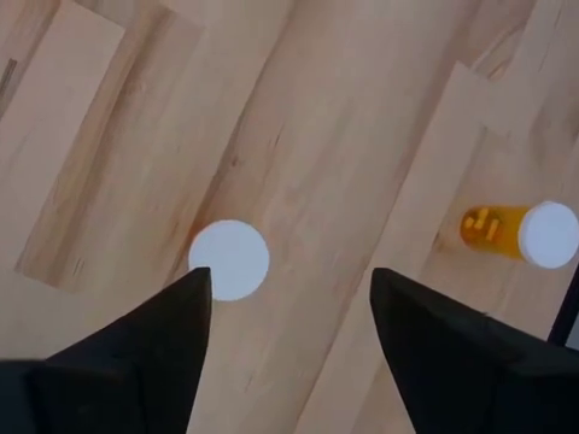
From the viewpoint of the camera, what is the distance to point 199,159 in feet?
0.884

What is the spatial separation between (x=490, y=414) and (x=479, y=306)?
1.038ft

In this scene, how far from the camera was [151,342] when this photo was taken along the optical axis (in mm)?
62

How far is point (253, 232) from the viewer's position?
216 mm

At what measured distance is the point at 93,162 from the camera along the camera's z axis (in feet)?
0.816

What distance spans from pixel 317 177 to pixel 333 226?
0.039 meters

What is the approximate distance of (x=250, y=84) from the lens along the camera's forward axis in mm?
277

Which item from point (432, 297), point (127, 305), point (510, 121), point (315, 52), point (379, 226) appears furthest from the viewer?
point (510, 121)

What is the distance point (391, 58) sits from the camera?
0.309 meters

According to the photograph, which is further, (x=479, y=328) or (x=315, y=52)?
(x=315, y=52)

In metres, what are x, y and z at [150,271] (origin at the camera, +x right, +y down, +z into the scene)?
(-0.097, 0.038, 0.263)

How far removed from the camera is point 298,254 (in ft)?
0.968

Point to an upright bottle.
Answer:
(230, 258)

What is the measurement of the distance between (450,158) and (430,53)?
0.279ft

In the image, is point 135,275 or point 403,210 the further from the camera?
point 403,210

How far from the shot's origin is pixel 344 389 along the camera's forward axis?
314 mm

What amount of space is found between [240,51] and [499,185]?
242 millimetres

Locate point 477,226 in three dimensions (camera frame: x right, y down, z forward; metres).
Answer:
(0.152, 0.007, 0.328)
